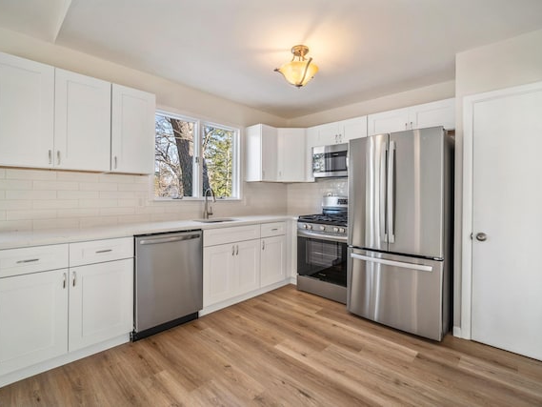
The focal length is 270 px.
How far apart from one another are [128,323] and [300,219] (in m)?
2.21

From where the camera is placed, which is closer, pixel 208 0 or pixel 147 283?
pixel 208 0

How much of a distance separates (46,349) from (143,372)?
689 millimetres

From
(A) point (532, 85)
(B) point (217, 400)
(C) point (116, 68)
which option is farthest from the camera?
(C) point (116, 68)

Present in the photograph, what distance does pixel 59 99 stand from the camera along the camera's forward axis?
2258 mm

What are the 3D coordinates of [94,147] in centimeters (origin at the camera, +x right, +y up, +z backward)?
(-155, 49, -244)

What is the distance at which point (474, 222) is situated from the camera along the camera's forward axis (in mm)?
2385

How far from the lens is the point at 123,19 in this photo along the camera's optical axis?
2.10 meters

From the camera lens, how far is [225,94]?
12.0 ft

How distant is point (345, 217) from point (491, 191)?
1615 mm

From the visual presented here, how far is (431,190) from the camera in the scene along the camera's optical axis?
93.4 inches

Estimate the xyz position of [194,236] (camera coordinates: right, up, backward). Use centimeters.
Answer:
(-76, -33, -274)

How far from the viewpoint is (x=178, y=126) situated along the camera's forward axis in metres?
3.45

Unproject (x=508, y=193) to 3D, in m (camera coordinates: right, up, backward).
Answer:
(1.97, 0.09, -2.22)

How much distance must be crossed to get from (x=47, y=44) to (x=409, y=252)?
12.2 feet

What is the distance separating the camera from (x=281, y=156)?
417 centimetres

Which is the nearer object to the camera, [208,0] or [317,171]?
[208,0]

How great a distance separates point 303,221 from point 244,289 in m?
1.13

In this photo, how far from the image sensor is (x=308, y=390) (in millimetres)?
1794

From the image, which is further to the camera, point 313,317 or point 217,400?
point 313,317

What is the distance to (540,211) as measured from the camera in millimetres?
2084

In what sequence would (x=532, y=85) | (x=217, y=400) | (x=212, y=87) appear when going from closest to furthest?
1. (x=217, y=400)
2. (x=532, y=85)
3. (x=212, y=87)

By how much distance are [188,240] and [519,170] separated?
294 cm
